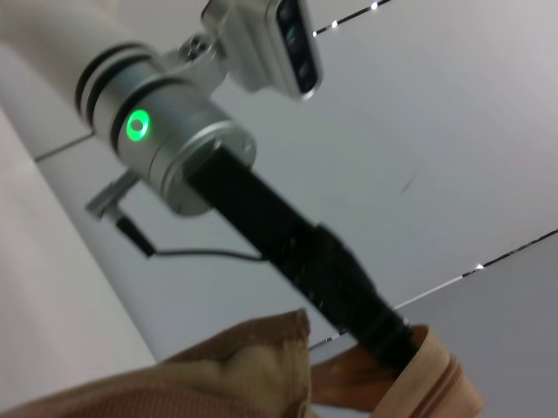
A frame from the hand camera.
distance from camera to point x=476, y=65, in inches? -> The depth is 27.3 inches.
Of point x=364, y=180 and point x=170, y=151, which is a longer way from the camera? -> It's point x=364, y=180.
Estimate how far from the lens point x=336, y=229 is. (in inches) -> Somewhere near 28.6 inches.
